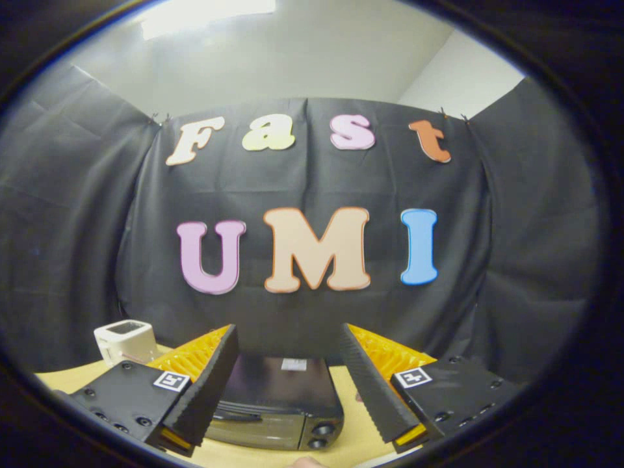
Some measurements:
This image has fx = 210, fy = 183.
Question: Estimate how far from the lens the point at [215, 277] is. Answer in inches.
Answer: 26.1 in.

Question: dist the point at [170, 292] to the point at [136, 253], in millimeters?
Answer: Approximately 277 mm.

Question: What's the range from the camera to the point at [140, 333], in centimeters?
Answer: It's 41.9 cm away.

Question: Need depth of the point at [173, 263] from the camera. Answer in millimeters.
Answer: Maybe 685 mm.

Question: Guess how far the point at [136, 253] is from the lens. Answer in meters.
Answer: Its depth is about 0.691 m.

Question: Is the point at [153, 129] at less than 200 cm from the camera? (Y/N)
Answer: Y

